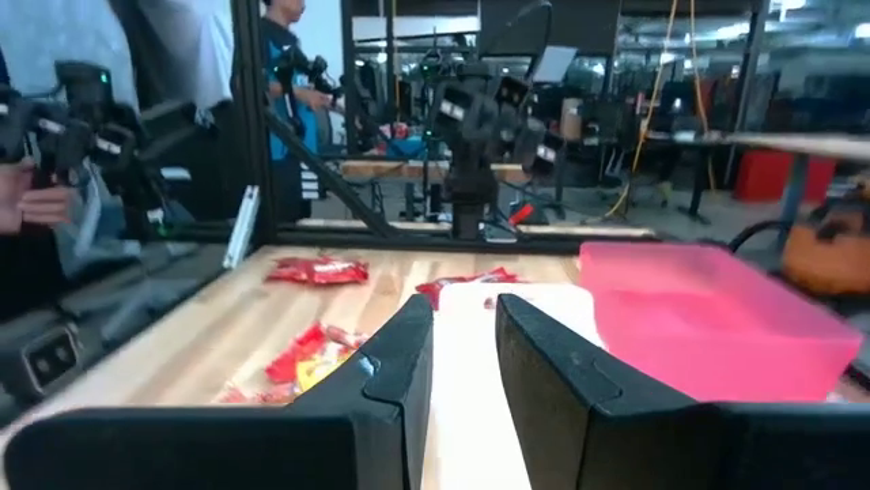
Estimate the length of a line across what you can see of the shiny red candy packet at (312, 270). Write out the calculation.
Actual size ≈ 14.4 cm
Edges: (273, 270), (367, 270)
Size in the image = 367 - 273 = 94 px
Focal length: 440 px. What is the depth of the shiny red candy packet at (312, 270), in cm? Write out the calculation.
Depth = focal length × actual size / size in the image = 440 × 14.4 / 94 = 67.4 cm
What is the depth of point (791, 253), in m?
2.59
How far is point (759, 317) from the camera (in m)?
0.50
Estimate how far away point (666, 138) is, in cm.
410.2
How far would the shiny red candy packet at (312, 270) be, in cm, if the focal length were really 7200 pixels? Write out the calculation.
Depth = focal length × actual size / size in the image = 7200 × 14.4 / 94 = 1103.0 cm
